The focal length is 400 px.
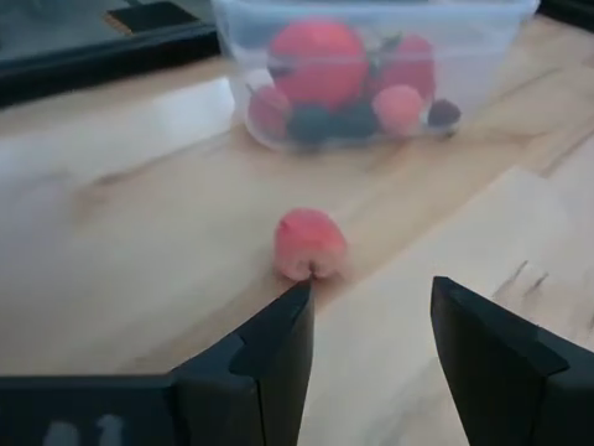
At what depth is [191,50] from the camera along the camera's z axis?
0.315m

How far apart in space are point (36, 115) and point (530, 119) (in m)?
0.330

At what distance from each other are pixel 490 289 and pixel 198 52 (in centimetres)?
27.2

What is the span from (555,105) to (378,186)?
0.192 metres

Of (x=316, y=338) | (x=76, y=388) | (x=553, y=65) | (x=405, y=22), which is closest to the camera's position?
(x=76, y=388)

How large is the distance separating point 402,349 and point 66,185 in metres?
0.180

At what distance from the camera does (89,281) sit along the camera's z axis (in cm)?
17.0

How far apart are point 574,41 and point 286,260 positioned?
446 mm

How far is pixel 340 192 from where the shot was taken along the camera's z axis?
0.215 metres

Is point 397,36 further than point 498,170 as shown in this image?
No

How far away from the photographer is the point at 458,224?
200 millimetres

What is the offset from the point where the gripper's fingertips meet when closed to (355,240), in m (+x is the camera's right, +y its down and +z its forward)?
(0.008, -0.012, 0.082)

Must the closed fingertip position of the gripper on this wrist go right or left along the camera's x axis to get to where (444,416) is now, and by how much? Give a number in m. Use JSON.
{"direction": "right", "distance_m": 0.031}

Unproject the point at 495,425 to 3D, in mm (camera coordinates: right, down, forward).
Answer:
(36, 37, 69)

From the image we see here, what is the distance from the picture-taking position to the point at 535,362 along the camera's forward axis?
58 mm

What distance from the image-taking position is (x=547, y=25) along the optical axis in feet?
1.441

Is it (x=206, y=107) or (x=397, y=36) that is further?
(x=206, y=107)

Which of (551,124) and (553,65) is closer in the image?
(551,124)

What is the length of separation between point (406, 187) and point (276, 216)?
7.6 cm

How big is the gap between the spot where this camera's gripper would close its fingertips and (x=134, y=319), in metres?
0.098

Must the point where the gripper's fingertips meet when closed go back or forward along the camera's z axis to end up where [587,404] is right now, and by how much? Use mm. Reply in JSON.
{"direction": "back", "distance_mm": 62}

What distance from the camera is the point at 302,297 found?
93 millimetres

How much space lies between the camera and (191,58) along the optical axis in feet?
1.040

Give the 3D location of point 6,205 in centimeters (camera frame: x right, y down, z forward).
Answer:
(-13.5, -0.8, 19.9)

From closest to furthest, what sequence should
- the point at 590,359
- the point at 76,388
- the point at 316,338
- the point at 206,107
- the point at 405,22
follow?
the point at 76,388 < the point at 590,359 < the point at 316,338 < the point at 405,22 < the point at 206,107

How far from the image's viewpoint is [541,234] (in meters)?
0.197

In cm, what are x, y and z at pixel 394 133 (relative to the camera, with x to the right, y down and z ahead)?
(6.2, -5.7, 24.9)
